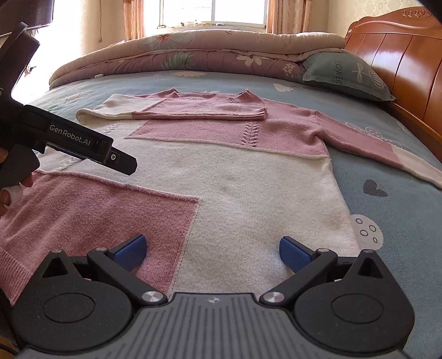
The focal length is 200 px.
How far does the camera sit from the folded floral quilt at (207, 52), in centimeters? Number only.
82.2

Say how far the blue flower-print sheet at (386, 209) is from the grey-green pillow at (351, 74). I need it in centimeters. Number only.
74.7

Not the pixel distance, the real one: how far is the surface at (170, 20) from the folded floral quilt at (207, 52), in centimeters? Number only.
199.4

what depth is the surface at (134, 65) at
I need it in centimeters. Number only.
88.3

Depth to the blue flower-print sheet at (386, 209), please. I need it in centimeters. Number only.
17.8

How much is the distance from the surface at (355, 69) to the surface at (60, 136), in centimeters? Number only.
96.9

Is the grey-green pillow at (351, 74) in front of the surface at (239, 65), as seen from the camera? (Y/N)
Y

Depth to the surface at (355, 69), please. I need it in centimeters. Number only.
59.7

